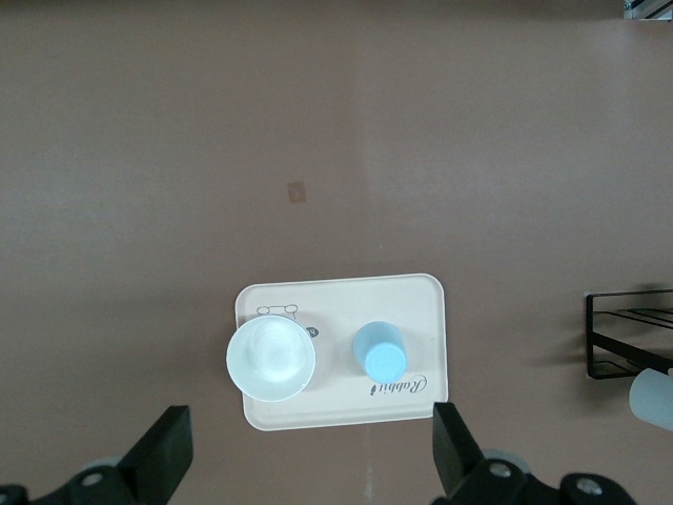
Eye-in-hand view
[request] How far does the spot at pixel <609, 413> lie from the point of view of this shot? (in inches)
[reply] 25.0
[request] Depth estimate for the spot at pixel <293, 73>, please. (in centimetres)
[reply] 58.0
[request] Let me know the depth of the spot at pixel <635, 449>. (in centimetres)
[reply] 64.1
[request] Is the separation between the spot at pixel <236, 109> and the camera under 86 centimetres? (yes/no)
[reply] yes
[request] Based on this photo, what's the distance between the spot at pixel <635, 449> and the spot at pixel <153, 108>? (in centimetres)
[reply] 90.0
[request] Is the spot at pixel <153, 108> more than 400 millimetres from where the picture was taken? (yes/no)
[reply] yes
